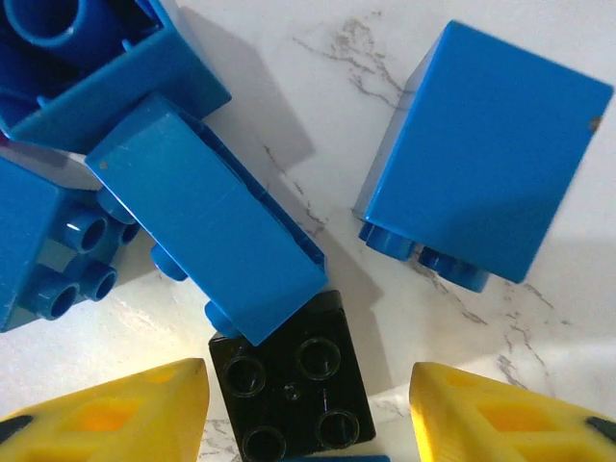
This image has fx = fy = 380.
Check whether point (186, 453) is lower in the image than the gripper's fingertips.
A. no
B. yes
B
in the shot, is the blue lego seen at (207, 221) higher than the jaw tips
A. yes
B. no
A
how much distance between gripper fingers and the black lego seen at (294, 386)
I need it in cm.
1.2 centimeters
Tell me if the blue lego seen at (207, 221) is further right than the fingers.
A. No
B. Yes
A
